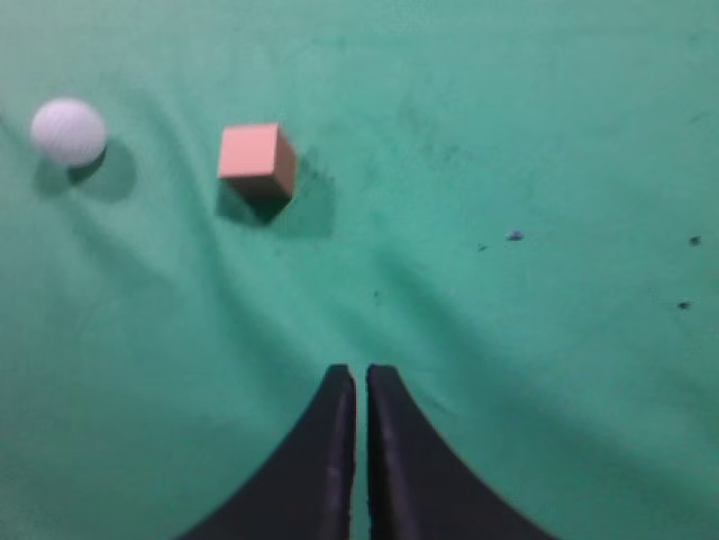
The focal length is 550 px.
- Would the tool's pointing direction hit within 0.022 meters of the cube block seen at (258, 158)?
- No.
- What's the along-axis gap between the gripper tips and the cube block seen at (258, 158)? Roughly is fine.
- 0.18 meters.
